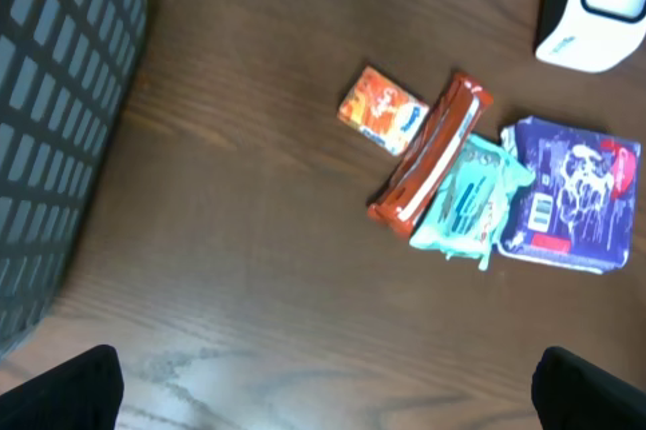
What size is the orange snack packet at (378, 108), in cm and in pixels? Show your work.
True size ≈ 7.4 cm
Edge pixels: (350, 89), (415, 133)
Apparent size = sqrt((415 - 350)^2 + (133 - 89)^2) = 78 px
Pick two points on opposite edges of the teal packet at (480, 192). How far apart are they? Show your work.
True size ≈ 12.0 cm
Edge pixels: (446, 257), (504, 149)
Apparent size = sqrt((504 - 446)^2 + (257 - 149)^2) = 123 px
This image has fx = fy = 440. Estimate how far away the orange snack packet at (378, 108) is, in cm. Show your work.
Distance = focal length * true size / apparent size = 440 * 7.4 / 78 = 41.7 cm
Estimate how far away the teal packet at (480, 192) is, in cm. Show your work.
Distance = focal length * true size / apparent size = 440 * 12.0 / 123 = 42.9 cm
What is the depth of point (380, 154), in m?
0.443
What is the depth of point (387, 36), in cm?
45.4
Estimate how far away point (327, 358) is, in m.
0.421
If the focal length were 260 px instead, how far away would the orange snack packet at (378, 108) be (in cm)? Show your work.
Distance = focal length * true size / apparent size = 260 * 7.4 / 78 = 24.7 cm
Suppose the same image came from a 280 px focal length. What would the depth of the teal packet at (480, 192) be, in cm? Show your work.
Distance = focal length * true size / apparent size = 280 * 12.0 / 123 = 27.3 cm
